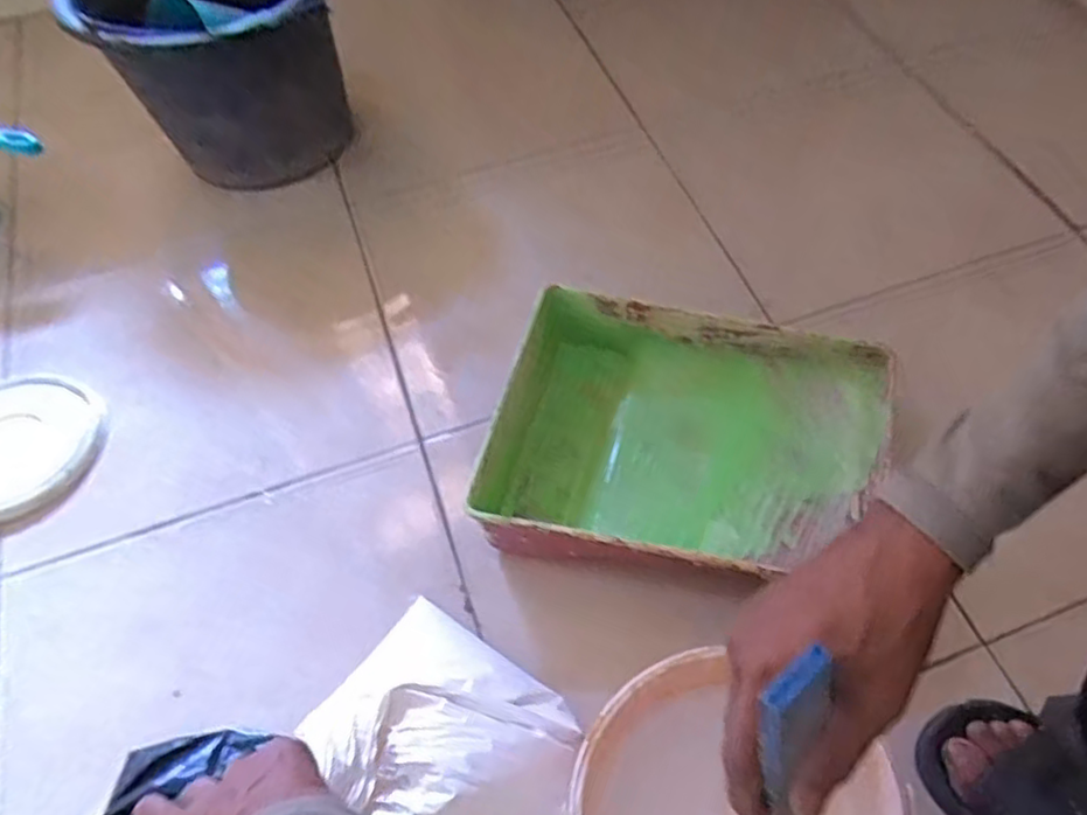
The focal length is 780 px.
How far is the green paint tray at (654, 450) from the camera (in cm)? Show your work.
Edges: (497, 407), (877, 477)
Real size ≈ 36.6 cm
Size in the image = √((877 - 497)² + (477 - 407)²) = 386 px
Depth = focal length × real size / size in the image = 780 × 36.6 / 386 = 74.0 cm
